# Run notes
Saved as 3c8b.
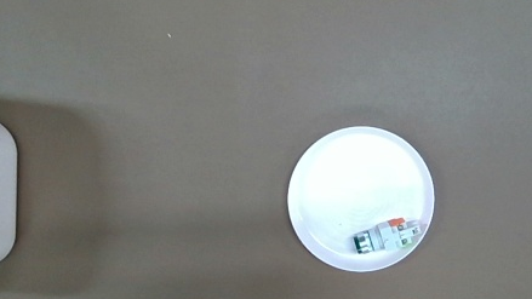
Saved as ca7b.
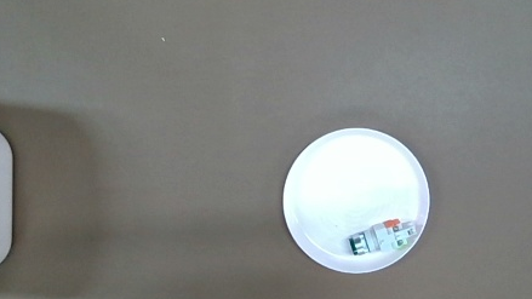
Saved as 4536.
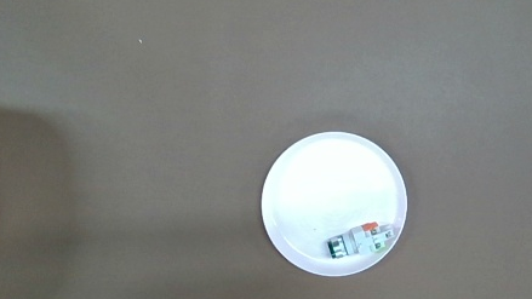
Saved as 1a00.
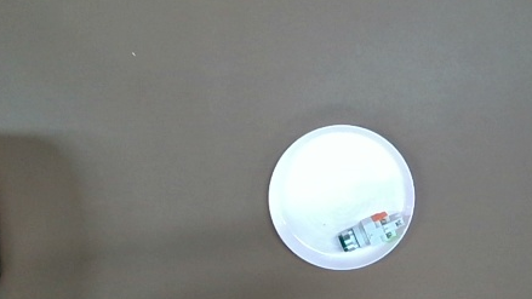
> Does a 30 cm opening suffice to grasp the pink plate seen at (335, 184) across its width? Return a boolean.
true
